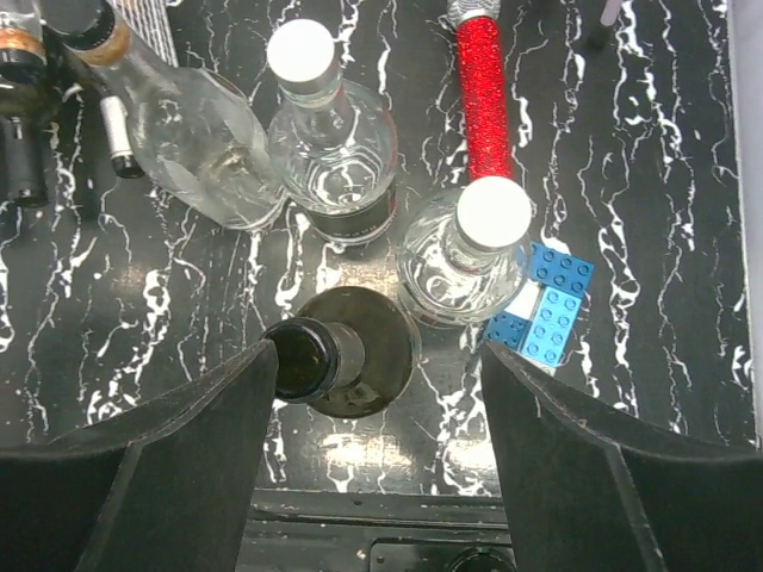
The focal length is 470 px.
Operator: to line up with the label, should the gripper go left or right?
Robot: Left
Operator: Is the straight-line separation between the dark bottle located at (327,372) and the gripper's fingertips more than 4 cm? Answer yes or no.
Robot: No
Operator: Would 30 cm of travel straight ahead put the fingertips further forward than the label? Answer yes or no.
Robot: Yes
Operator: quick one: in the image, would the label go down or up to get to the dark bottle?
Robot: Down
